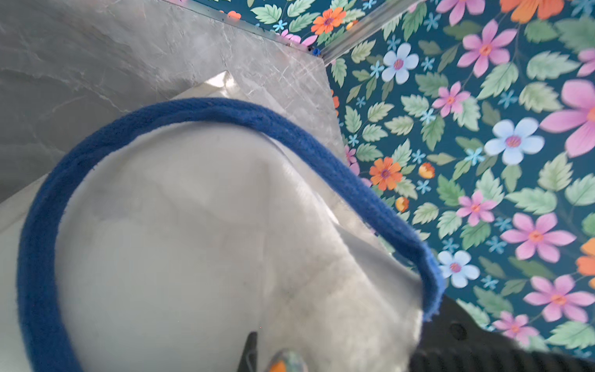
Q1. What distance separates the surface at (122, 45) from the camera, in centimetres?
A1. 35.6 cm

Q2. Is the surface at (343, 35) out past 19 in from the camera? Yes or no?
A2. Yes

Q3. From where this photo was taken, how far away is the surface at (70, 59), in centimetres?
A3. 30.2 cm

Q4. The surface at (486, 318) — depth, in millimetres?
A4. 677 mm

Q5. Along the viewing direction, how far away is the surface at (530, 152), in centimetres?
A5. 59.7 cm

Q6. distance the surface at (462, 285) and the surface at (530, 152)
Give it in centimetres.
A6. 32.2 cm

